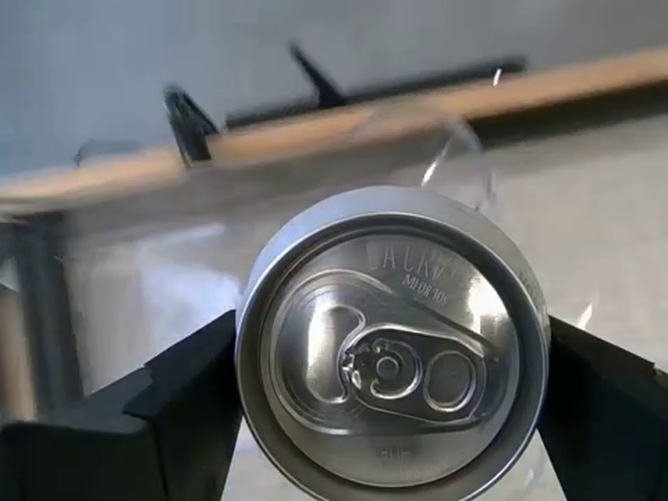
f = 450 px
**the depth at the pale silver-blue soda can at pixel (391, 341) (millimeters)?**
77 mm

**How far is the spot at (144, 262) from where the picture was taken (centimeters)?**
30.2 cm

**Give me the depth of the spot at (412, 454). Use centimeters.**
7.8 cm

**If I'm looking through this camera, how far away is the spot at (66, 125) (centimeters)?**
31.9 cm

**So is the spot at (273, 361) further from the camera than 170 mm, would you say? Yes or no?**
No

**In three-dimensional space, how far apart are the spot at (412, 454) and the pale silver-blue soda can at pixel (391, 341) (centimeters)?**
2.1 cm

